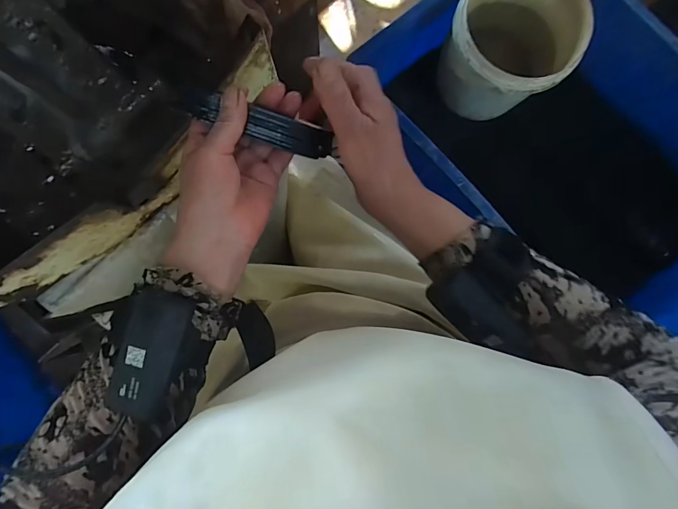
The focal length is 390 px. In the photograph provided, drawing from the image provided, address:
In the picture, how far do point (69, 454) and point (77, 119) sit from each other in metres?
0.441

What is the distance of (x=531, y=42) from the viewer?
1.812 ft

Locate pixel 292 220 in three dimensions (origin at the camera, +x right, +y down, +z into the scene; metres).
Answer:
(-0.073, -0.053, 0.587)

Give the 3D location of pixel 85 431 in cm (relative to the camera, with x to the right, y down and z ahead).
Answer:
(-15.5, 10.7, 23.3)

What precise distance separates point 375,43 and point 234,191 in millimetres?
350

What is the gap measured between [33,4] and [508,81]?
0.551 metres

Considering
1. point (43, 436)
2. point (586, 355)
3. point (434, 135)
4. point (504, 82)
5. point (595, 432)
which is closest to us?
point (595, 432)

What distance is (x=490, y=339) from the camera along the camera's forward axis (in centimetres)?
28.2

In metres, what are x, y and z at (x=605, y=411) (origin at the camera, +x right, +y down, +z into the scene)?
(0.121, 0.071, 0.189)

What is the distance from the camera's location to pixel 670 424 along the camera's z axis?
216 mm

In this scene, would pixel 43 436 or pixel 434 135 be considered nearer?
pixel 43 436

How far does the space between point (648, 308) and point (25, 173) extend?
0.914 m

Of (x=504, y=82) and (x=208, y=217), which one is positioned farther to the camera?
(x=504, y=82)

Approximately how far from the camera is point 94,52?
46.9 centimetres

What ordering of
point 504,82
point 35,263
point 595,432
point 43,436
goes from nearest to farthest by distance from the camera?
1. point 595,432
2. point 43,436
3. point 35,263
4. point 504,82

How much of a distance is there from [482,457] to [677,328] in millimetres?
507

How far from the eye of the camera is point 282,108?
0.314 metres

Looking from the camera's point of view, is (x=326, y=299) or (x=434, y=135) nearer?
(x=326, y=299)

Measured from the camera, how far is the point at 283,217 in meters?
0.591

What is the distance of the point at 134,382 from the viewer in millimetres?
215

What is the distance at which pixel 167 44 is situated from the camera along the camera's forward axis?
1.792 ft

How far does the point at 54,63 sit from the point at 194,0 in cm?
18.9

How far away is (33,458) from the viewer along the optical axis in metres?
0.229
